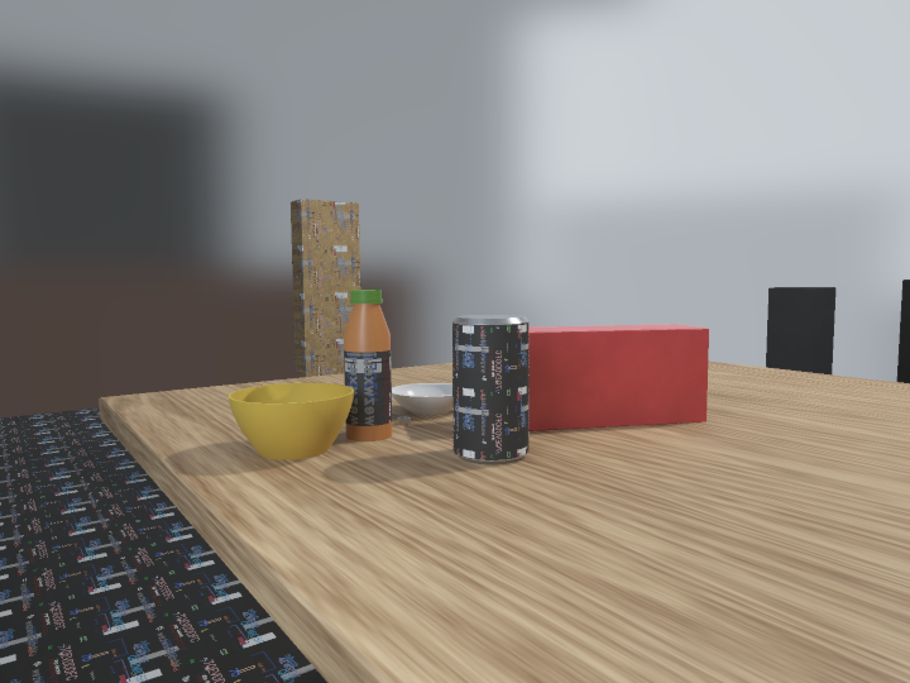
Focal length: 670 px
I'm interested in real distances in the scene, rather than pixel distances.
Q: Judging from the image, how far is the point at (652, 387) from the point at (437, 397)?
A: 9.0 in.
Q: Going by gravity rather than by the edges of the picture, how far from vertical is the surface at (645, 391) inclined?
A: 0 deg.
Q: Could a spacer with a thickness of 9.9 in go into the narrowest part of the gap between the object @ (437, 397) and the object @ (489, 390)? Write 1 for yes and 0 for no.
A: 0
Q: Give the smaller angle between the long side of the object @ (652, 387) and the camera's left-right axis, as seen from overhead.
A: 11 deg.
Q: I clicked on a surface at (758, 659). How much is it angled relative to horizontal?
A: 0 deg.
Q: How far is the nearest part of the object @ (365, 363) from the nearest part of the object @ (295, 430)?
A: 0.2 in.
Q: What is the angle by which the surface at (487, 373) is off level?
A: 90 deg.
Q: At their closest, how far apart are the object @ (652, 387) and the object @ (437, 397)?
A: 1.1 in.
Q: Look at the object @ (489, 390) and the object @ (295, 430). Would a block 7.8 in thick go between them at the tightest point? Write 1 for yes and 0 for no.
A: 0
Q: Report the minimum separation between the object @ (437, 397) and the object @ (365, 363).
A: 2.4 in.
